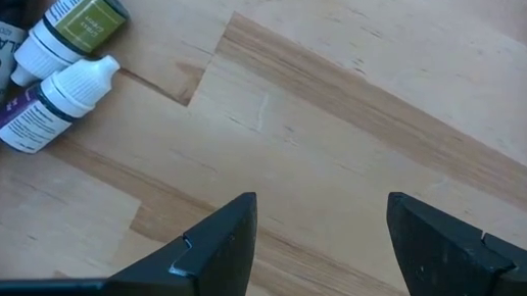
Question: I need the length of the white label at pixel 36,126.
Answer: about 1.9 cm

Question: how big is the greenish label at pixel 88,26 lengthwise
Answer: about 1.9 cm

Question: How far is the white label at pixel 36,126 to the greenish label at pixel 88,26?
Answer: about 4.1 cm

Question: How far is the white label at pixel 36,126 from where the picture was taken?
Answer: about 12.0 cm

